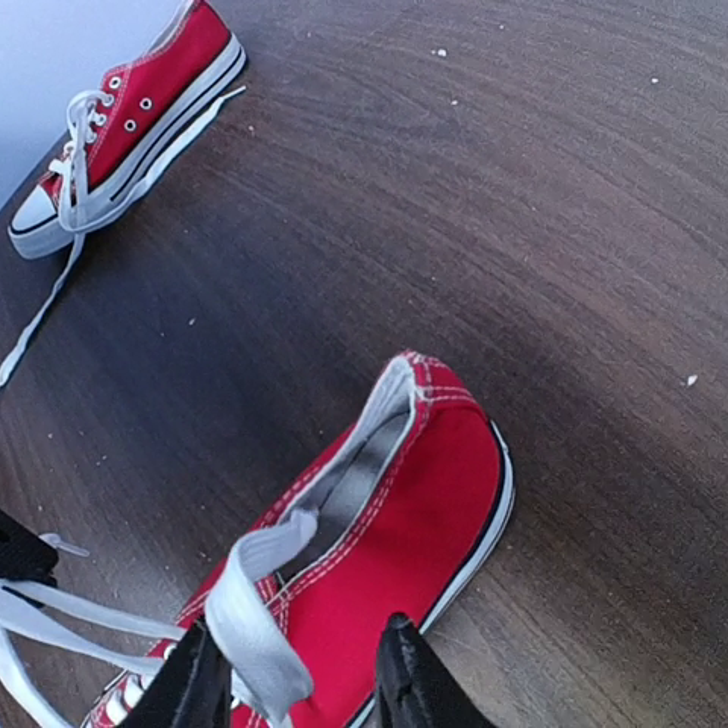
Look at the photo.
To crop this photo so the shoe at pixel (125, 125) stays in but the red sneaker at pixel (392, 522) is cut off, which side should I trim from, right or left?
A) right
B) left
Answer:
A
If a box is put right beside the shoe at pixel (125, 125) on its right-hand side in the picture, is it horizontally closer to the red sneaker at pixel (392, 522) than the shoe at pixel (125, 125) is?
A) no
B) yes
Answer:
B
